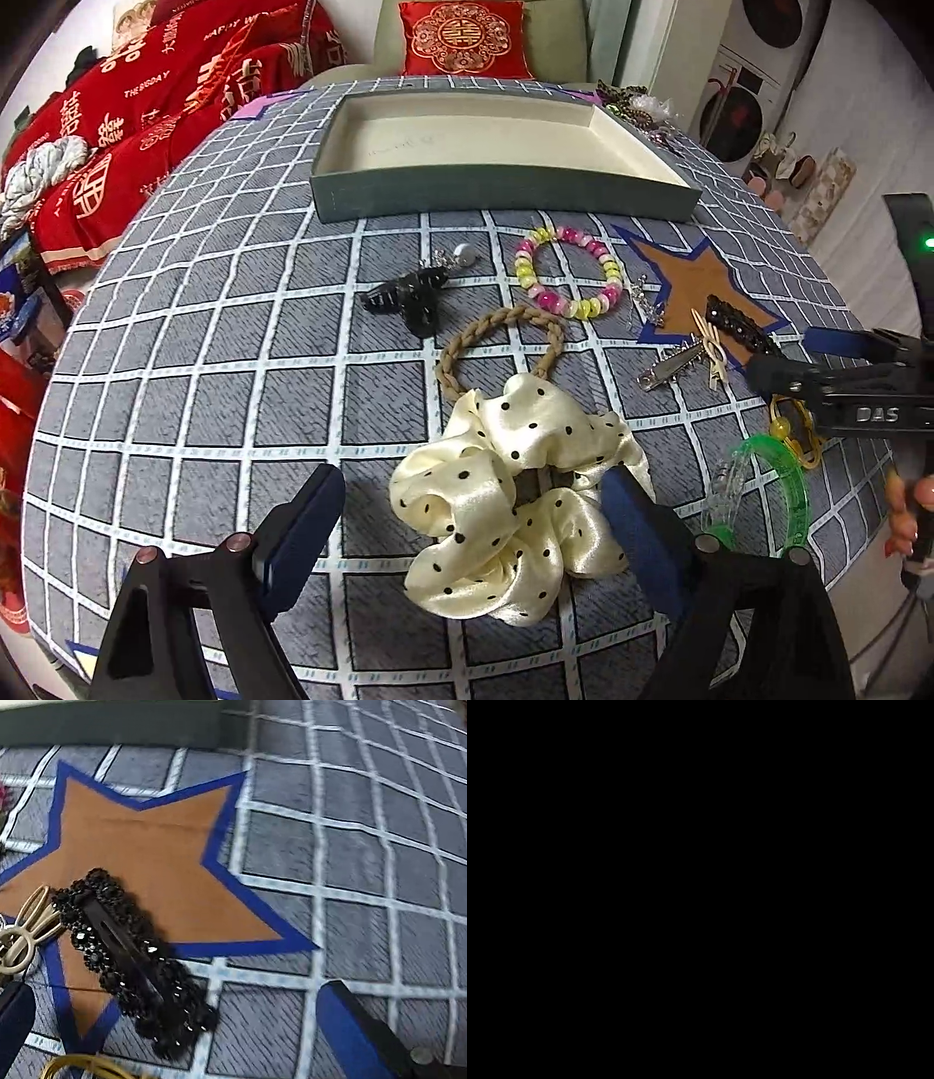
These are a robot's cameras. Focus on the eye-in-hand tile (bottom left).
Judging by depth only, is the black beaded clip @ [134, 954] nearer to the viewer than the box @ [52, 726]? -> Yes
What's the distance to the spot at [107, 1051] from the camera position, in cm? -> Close to 10.8 cm.
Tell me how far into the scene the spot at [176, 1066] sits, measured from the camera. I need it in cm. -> Depth: 11.1 cm.
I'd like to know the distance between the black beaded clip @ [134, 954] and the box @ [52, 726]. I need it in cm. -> Roughly 14.4 cm.
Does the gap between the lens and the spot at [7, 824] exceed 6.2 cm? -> Yes
